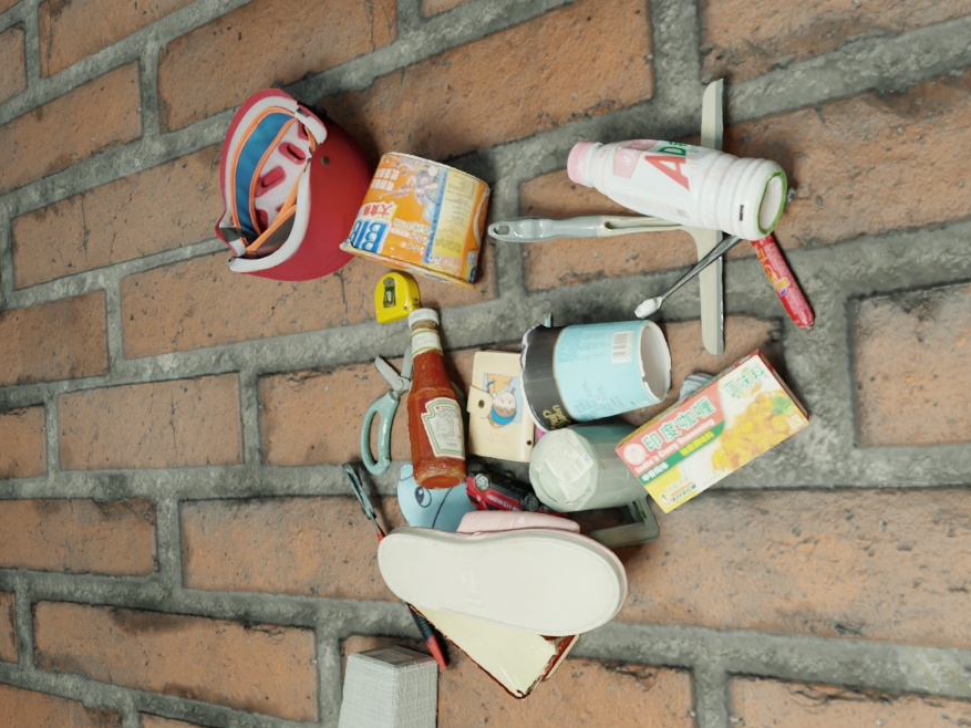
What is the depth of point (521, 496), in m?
1.042
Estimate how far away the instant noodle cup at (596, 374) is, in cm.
97.3
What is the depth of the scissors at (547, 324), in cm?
104.8
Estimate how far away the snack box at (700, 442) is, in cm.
90.8
